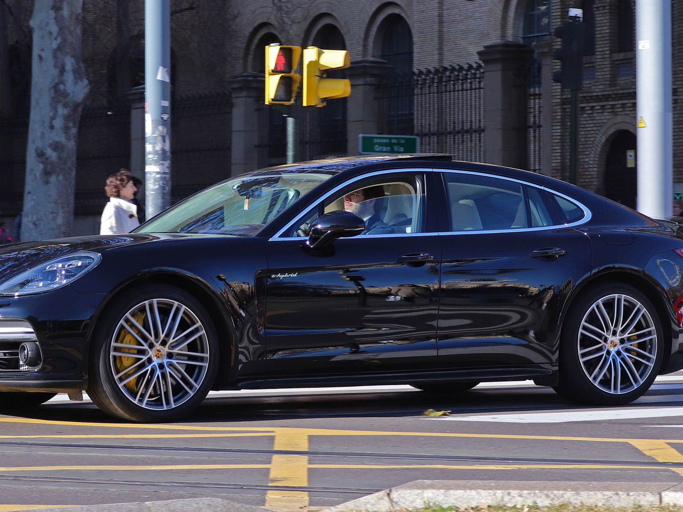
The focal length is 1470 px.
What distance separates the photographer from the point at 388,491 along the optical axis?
210 inches

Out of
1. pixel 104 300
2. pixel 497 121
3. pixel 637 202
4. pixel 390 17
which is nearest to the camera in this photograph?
pixel 104 300

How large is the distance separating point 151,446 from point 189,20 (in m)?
39.2

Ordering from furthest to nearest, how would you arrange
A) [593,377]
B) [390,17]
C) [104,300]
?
[390,17] → [593,377] → [104,300]

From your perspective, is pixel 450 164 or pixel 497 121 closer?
pixel 450 164

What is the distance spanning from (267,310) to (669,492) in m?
3.28

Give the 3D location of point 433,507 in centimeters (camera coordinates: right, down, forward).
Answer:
(33, 89, 522)

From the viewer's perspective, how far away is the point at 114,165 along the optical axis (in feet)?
103

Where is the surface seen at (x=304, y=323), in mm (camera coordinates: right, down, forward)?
(-209, 378, 8209)

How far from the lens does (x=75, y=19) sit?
21162mm

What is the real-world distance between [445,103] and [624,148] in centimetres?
750

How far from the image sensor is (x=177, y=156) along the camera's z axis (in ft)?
100

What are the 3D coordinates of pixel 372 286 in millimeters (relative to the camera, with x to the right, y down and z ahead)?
(176, 174, 8396)

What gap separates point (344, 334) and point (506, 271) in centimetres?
116

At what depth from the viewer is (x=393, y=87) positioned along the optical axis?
26.8 m

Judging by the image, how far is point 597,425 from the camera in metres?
8.28

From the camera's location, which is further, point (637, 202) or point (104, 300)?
point (637, 202)

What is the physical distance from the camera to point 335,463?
6.64m

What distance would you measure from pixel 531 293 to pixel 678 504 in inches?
147

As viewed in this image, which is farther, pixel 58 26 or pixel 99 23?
pixel 99 23

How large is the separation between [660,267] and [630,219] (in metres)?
0.40

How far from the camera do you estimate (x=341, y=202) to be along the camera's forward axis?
8640 mm

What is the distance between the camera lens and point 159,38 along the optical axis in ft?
51.5
